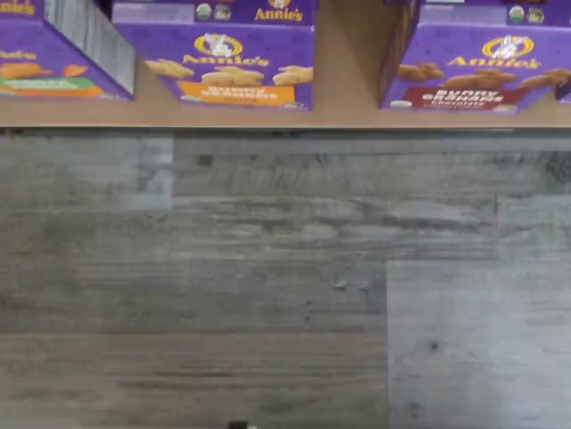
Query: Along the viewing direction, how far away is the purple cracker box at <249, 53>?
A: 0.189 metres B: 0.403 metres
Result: B
